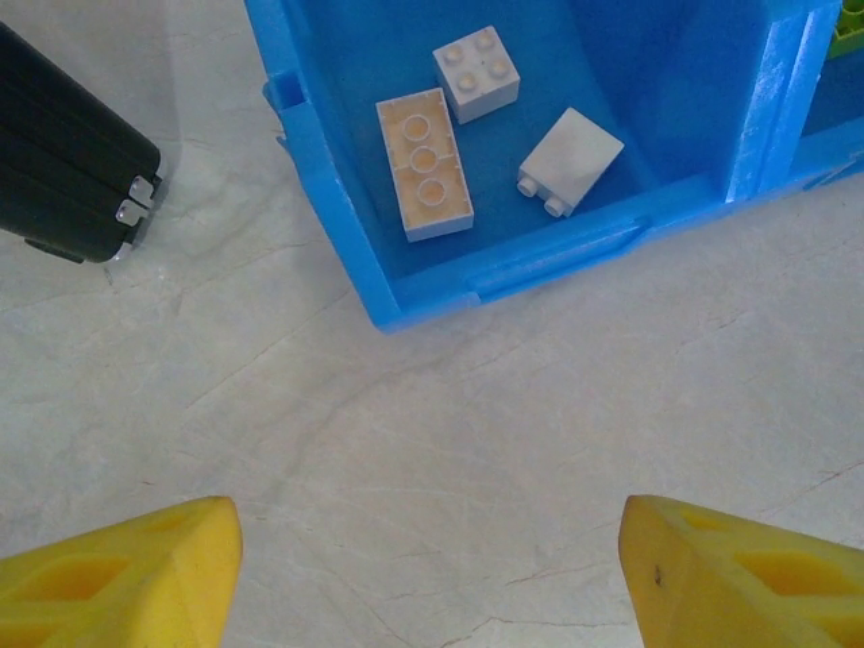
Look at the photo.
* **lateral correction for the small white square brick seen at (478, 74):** right
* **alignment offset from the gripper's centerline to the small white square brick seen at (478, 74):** 25 mm to the right, 70 mm up
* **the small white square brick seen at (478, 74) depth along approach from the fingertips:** 205 mm
